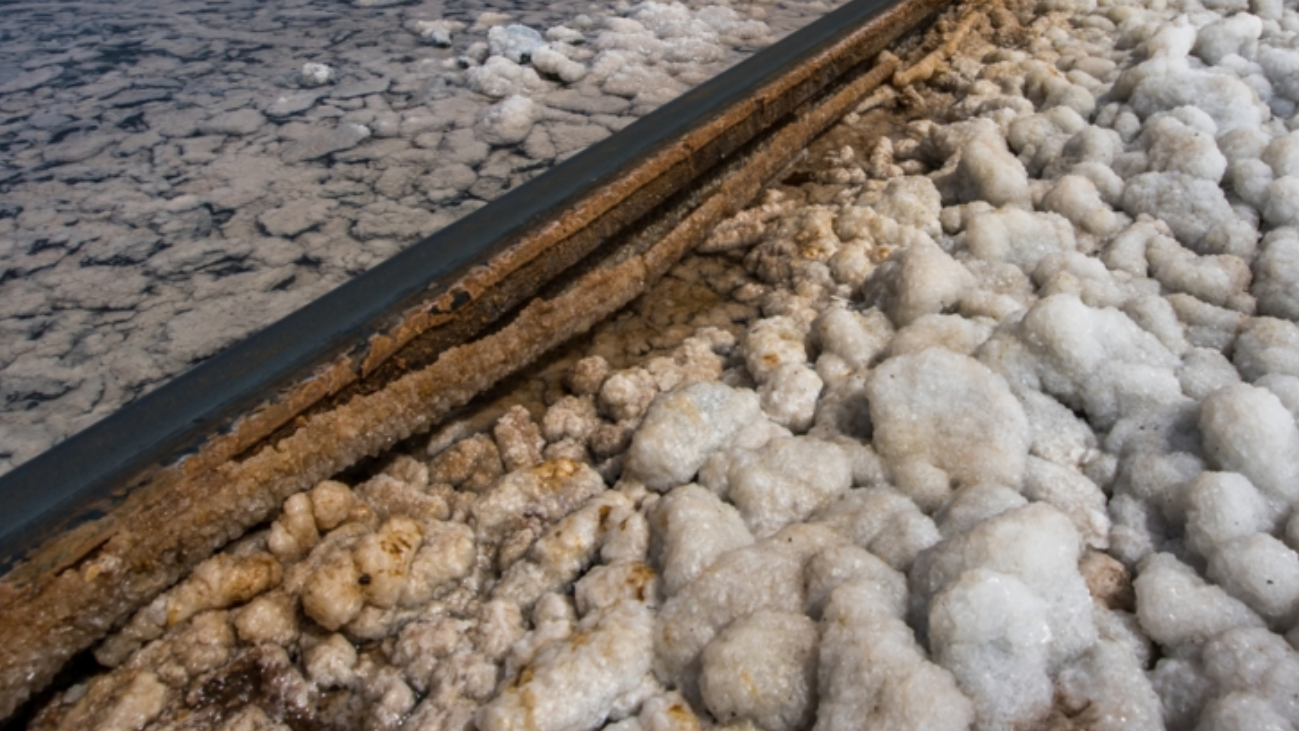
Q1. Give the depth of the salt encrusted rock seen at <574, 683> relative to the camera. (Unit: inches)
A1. ~24.9 in

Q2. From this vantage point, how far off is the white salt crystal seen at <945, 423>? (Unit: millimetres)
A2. ~790 mm

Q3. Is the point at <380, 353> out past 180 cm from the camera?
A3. no

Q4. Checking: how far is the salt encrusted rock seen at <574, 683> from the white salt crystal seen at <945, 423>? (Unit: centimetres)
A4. ~30.9 cm

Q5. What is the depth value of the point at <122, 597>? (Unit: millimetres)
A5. ~669 mm

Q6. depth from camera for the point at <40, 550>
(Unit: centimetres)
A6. ~63.1 cm

